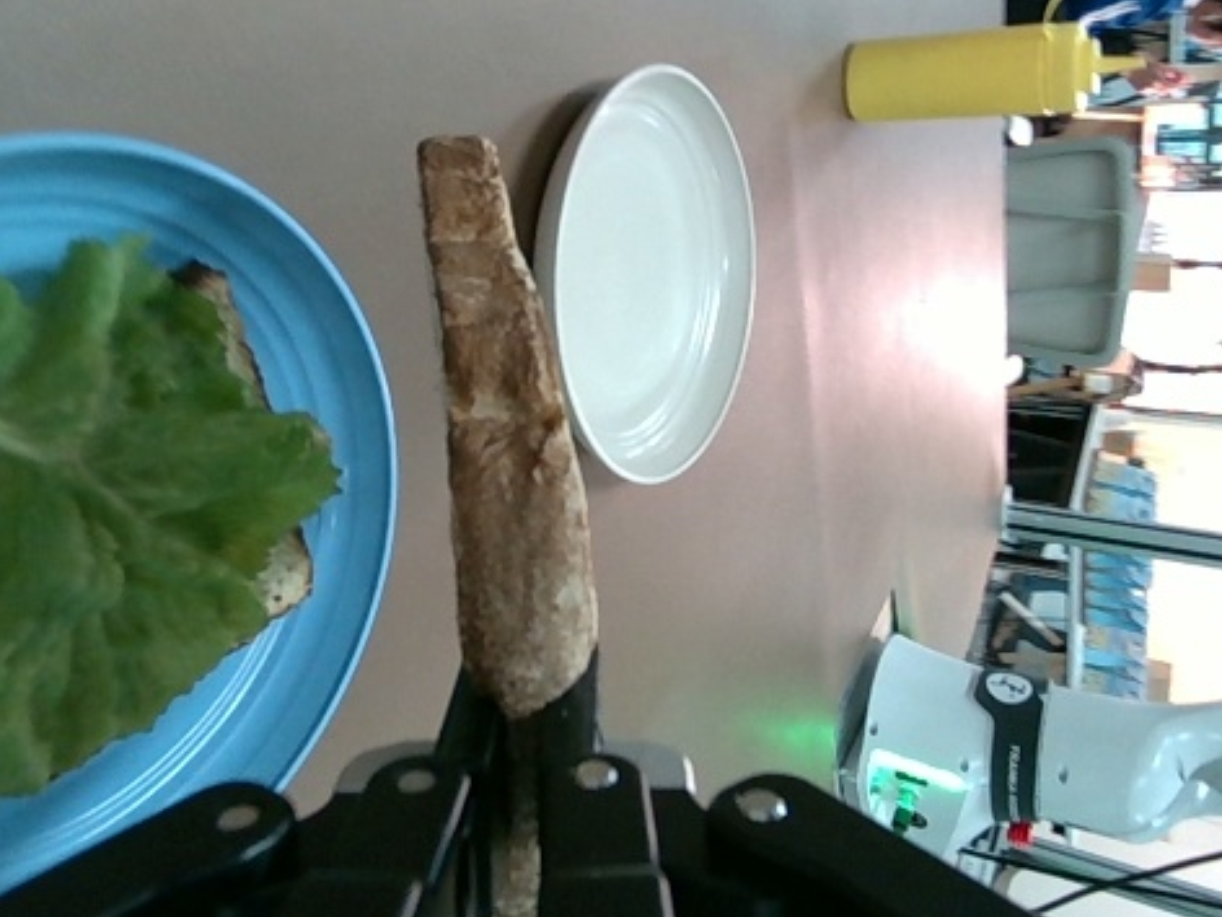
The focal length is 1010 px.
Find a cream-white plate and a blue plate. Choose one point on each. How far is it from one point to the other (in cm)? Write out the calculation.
Cream-white plate: pixel (648, 213), depth ≈ 51.9 cm
Blue plate: pixel (14, 195), depth ≈ 24.0 cm
Offset in the image plane ≈ 16.9 cm
Depth offset = 51.9 - 24.0 = 27.9 cm
Total distance = √(offset in the image plane² + depth offset²) = √(16.9² + 27.9²) = 32.6 cm
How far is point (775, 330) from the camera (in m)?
0.69
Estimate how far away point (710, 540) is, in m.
0.62
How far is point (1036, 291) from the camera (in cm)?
203.8
